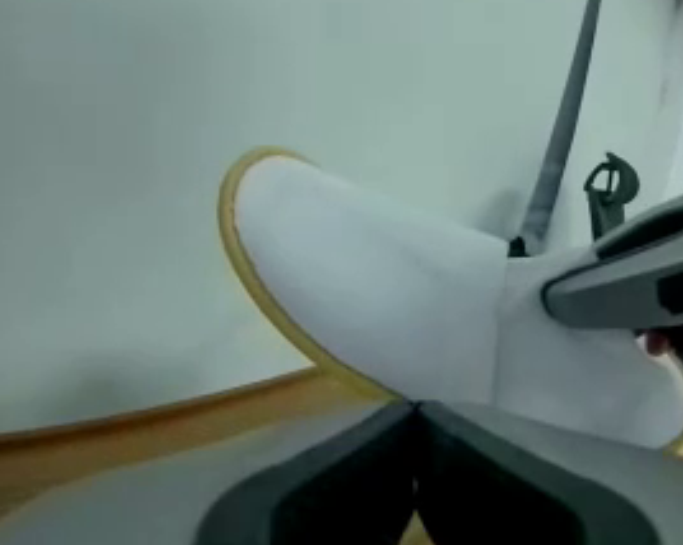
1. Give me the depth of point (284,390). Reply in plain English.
Along the camera's viewing axis, point (284,390) is 21.1 inches out.
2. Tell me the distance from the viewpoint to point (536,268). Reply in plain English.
The depth at point (536,268) is 7.4 inches.
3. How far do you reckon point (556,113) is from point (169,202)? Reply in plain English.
The actual distance between point (556,113) and point (169,202) is close to 53.0 inches.
